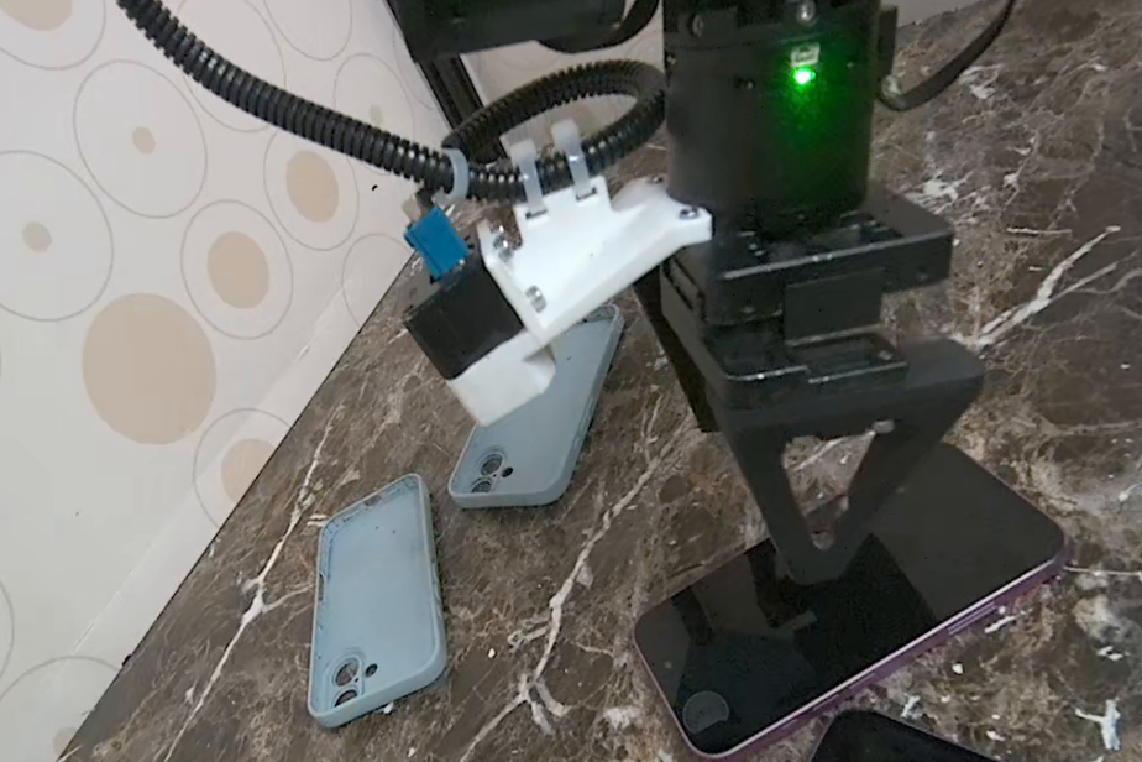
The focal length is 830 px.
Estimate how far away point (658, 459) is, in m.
0.420
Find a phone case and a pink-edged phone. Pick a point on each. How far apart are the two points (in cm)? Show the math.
Phone case: at (378, 642), depth: about 43.0 cm
Pink-edged phone: at (757, 647), depth: about 31.3 cm
Difference across the image: about 15.8 cm
Depth difference = 43.0 - 31.3 = 11.7 cm
Straight-line distance = sqrt(difference across the image^2 + depth difference^2) = sqrt(15.8^2 + 11.7^2) = 19.7 cm
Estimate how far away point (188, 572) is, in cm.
63.0
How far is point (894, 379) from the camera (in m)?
0.206
